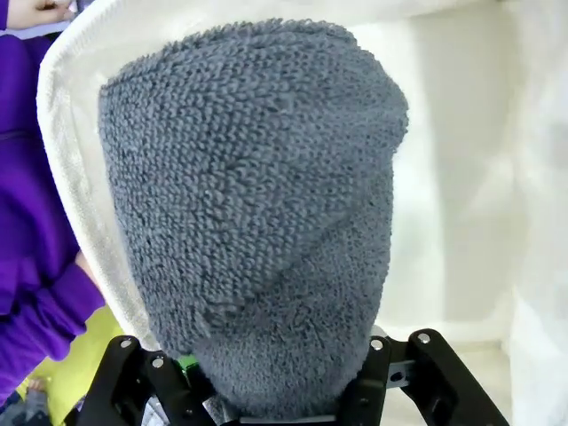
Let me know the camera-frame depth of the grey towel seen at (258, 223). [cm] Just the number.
7
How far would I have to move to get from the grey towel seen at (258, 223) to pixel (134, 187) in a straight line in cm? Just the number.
3
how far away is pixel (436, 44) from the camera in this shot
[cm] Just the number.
15
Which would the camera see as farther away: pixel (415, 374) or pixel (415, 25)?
pixel (415, 25)
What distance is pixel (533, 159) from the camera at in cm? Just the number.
15
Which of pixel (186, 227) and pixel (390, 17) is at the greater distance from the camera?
pixel (390, 17)
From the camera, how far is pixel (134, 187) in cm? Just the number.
6
